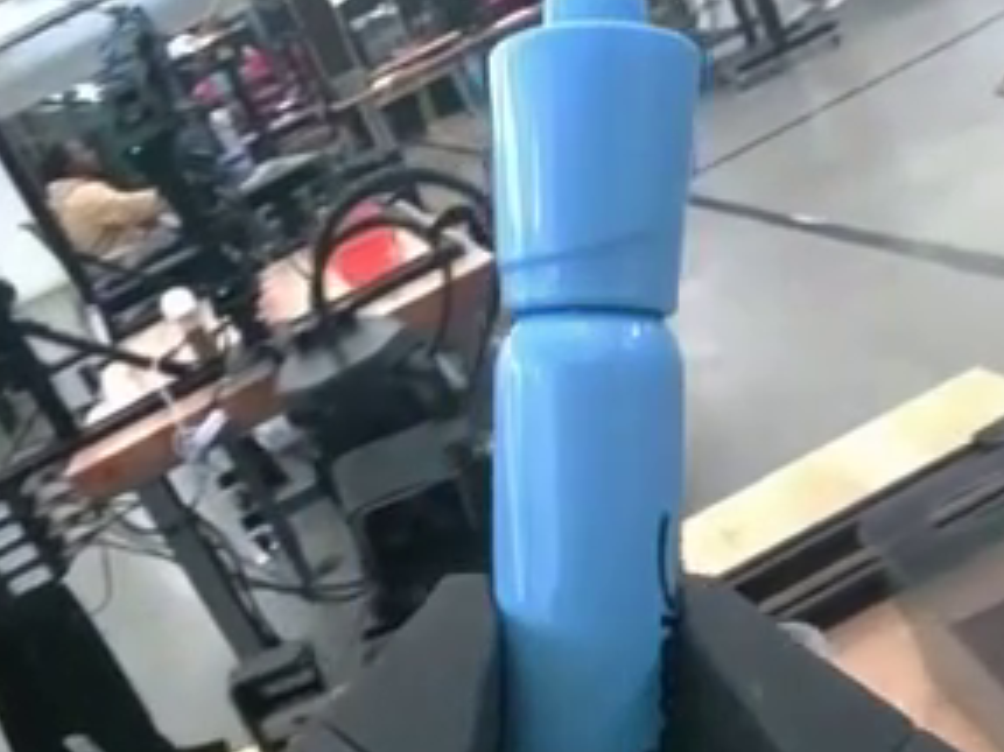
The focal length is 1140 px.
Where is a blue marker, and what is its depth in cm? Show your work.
Location: (596, 78)
Edges: (493, 536), (675, 538)
Apparent span = √((675 - 493)² + (538 - 536)²) = 182 px
Physical span ≈ 1.6 cm
Depth = focal length × physical span / apparent span = 1140 × 1.6 / 182 = 10.0 cm
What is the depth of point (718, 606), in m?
0.096
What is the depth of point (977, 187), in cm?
356.9
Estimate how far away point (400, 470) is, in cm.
44.3
